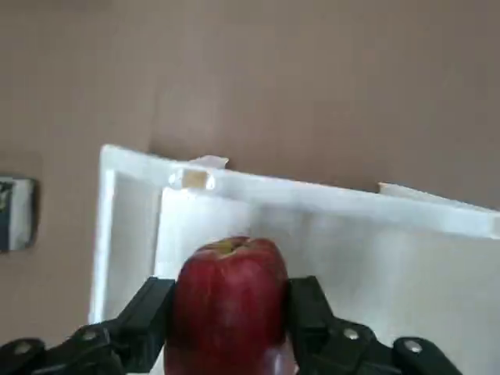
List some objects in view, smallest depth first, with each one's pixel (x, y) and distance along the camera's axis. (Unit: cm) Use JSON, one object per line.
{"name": "black and white object", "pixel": [16, 194], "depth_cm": 21.5}
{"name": "white box", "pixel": [394, 266], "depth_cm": 24.4}

